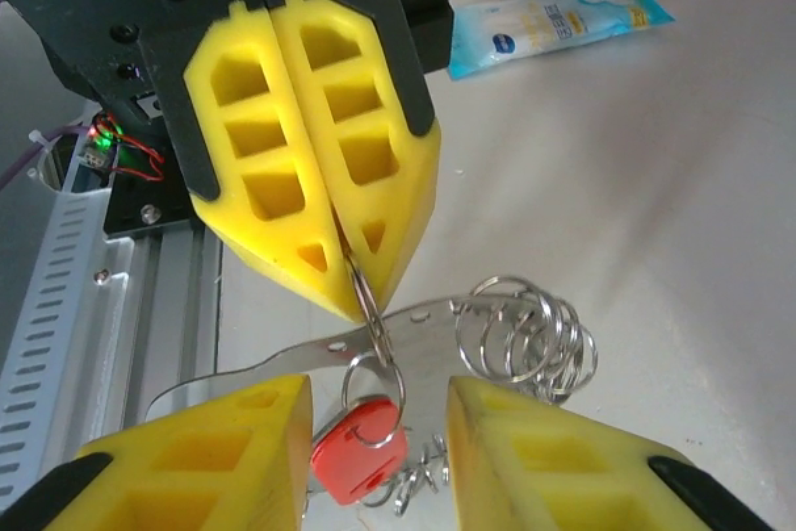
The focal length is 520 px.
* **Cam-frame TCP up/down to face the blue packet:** up
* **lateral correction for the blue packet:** right
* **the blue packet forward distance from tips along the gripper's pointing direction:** 37.4cm
